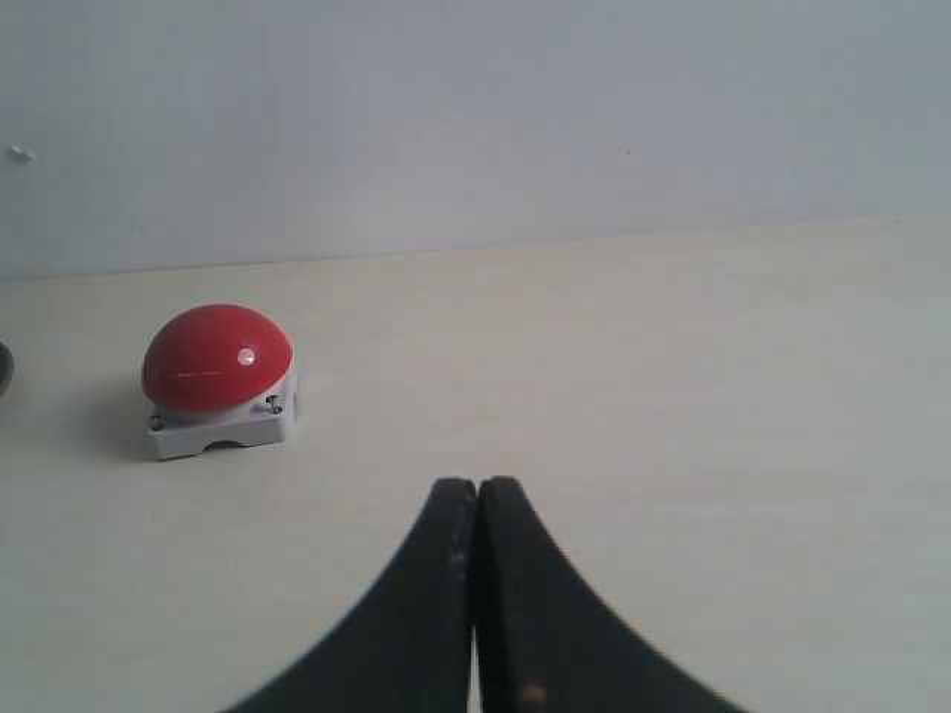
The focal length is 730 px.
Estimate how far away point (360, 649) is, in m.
0.070
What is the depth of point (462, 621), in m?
0.079
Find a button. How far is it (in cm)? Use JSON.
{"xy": [217, 361], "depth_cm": 43.6}
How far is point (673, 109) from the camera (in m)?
0.610
